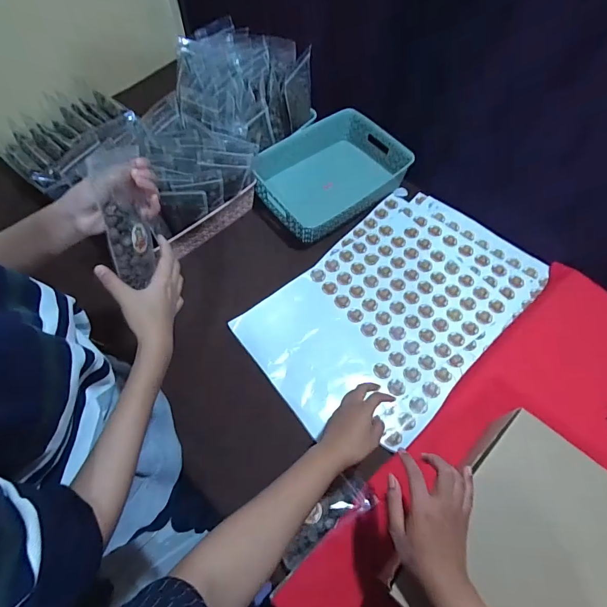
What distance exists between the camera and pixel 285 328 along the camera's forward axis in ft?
2.424

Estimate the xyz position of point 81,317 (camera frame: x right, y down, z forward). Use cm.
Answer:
(-29.3, 1.9, 47.7)

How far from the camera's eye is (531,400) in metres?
0.645

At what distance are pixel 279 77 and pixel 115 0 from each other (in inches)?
25.99

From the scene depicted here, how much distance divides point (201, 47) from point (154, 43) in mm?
429

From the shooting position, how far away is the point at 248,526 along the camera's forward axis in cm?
37.2

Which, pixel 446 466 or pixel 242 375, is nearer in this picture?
pixel 446 466

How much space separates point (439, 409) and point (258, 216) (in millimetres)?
548

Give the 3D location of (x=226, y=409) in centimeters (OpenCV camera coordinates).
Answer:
(-14.2, 19.5, 66.2)

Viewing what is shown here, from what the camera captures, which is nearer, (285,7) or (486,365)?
(486,365)

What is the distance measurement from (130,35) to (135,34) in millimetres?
17

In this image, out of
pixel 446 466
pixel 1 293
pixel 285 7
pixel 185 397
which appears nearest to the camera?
pixel 1 293

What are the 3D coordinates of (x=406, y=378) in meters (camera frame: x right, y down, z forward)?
(0.186, 0.140, 0.692)

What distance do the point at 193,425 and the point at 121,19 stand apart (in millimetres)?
1212

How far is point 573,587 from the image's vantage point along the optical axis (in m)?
0.414

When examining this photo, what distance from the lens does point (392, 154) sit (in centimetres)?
91.5

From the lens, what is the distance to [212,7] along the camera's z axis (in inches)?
44.43

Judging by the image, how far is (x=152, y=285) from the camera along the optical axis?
43.2cm

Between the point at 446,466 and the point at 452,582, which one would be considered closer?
the point at 452,582

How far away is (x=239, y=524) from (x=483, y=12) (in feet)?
2.776

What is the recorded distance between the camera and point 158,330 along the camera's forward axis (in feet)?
1.373

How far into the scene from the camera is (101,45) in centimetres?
112.5

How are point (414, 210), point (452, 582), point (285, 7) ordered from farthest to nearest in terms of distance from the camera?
point (285, 7), point (414, 210), point (452, 582)
